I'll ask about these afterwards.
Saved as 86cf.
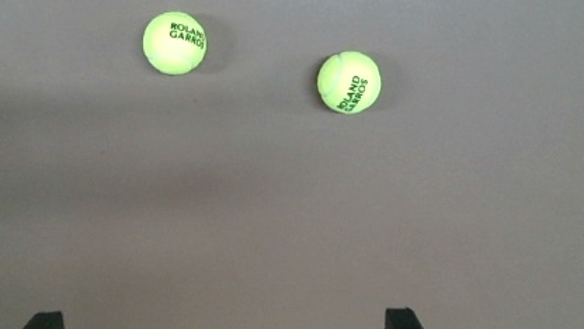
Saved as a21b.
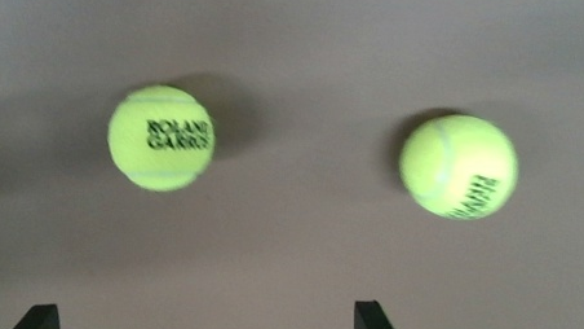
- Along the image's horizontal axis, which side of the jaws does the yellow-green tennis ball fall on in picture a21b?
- right
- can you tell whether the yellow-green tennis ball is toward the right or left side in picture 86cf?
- left
